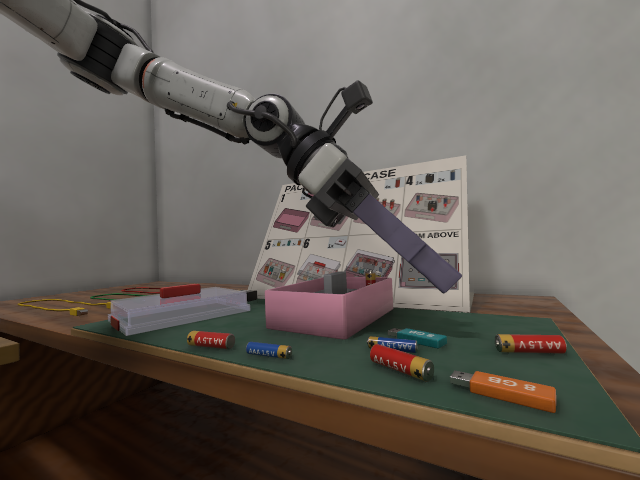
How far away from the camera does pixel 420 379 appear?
20.8 cm

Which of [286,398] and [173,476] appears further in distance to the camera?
[173,476]

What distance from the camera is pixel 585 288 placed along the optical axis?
527mm

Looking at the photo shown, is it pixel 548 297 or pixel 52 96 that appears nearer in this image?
pixel 548 297

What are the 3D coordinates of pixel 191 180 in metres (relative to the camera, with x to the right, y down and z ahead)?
(-0.445, -0.206, 1.042)

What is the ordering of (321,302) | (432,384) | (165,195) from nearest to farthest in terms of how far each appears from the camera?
(432,384) < (321,302) < (165,195)

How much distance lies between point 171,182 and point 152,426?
77.4 cm

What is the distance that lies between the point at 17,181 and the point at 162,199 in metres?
0.39

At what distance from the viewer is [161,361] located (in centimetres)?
30.8

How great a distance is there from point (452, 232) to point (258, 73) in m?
0.74

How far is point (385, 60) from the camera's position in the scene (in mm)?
702

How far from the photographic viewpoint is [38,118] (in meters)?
0.85

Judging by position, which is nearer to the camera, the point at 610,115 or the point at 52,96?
the point at 610,115

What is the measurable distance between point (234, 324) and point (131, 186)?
3.035 ft

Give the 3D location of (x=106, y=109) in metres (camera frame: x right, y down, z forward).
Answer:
(-0.712, -0.435, 1.004)

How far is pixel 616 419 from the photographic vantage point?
157mm

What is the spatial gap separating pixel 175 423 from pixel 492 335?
878mm

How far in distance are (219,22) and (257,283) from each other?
885mm

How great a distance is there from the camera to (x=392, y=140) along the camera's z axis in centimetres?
69.4

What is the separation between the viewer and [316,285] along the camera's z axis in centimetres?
45.6

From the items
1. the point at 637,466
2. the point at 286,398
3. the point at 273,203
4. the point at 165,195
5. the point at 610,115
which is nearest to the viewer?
the point at 637,466

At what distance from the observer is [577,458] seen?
144 mm

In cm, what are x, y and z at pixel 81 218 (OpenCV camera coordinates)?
(-73.6, -6.6, 92.9)
